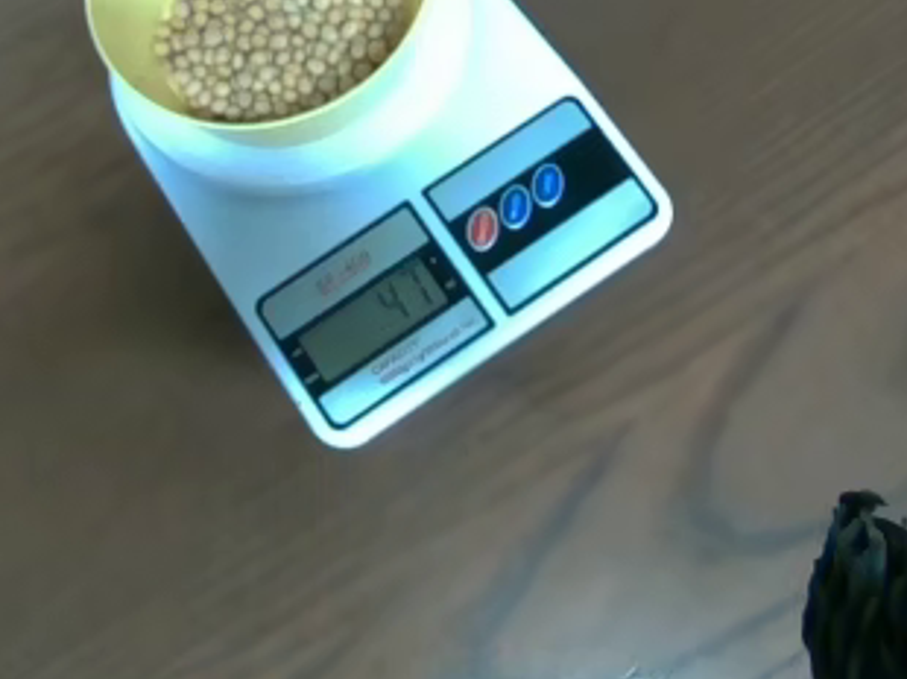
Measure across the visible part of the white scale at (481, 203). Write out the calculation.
True span ≈ 15.1 cm
Edges: (216, 279), (555, 54)
Apparent span = √((555 - 216)² + (279 - 54)²) = 407 px
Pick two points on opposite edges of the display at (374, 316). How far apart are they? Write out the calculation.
True span ≈ 5.2 cm
Edges: (310, 360), (432, 279)
Apparent span = √((432 - 310)² + (360 - 279)²) = 146 px
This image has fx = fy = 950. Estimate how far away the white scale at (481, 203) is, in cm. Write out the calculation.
Depth = focal length × true span / apparent span = 950 × 15.1 / 407 = 35.2 cm
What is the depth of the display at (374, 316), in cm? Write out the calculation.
Depth = focal length × true span / apparent span = 950 × 5.2 / 146 = 33.8 cm
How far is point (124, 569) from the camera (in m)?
0.337
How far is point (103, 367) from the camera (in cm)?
36.3
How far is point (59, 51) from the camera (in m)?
0.411
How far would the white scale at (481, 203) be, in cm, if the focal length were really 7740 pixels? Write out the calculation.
Depth = focal length × true span / apparent span = 7740 × 15.1 / 407 = 287.2 cm
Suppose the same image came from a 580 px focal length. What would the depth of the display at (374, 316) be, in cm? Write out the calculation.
Depth = focal length × true span / apparent span = 580 × 5.2 / 146 = 20.7 cm
